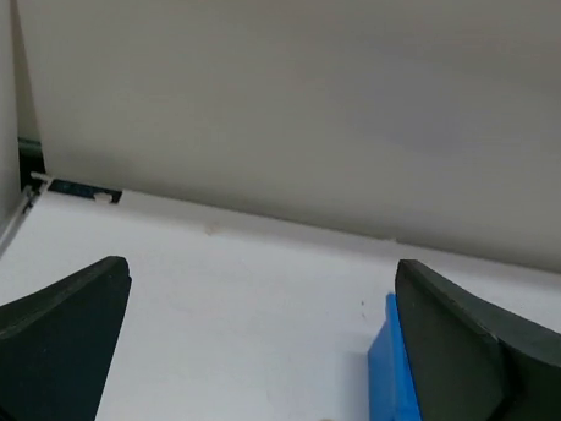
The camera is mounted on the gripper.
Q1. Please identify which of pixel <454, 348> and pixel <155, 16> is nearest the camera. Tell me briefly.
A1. Pixel <454, 348> is closer to the camera.

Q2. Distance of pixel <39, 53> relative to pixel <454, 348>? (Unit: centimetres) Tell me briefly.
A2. They're about 69.3 centimeters apart.

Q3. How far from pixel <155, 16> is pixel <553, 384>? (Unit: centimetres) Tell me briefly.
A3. Close to 63.0 centimeters.

